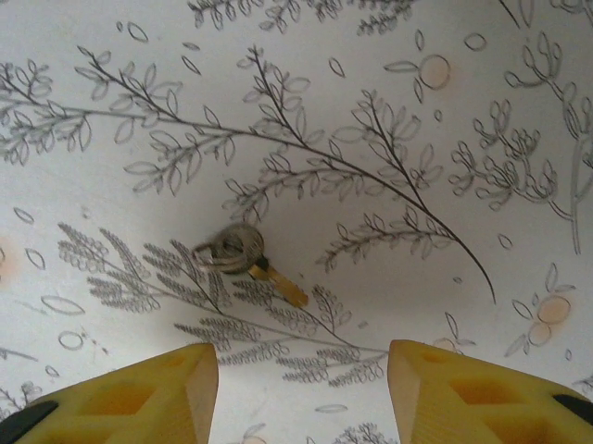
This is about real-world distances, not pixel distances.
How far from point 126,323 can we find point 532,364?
14.1 centimetres

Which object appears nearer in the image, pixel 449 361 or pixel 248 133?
pixel 449 361

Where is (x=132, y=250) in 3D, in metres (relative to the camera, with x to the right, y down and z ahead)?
(-0.046, 0.008, 0.100)

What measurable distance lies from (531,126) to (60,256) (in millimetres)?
141

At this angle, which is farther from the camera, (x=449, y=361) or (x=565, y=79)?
(x=565, y=79)

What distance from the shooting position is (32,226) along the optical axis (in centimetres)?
9.5

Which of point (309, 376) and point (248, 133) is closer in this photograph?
point (248, 133)

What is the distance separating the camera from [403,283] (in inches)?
4.54

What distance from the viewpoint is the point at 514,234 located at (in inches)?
4.60

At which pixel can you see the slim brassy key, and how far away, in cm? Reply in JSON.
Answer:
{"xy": [275, 282], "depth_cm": 10.9}

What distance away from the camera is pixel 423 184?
4.25 inches

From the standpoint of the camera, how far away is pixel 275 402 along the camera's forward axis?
0.120 metres

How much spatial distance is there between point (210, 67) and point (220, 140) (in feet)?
0.060

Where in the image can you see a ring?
(229, 248)

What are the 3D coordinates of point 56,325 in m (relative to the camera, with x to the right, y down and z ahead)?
(-0.070, 0.030, 0.102)

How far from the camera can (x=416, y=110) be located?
0.102 metres

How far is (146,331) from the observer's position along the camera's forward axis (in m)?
0.107

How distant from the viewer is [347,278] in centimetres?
11.2
